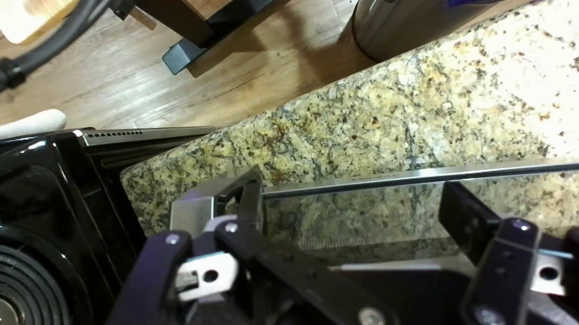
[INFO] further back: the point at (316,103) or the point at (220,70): the point at (220,70)
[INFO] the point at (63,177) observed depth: 38 cm
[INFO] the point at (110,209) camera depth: 41 cm
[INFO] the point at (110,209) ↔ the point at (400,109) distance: 38 cm
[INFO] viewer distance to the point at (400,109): 41 cm
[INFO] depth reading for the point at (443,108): 40 cm
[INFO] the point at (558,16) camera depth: 38 cm
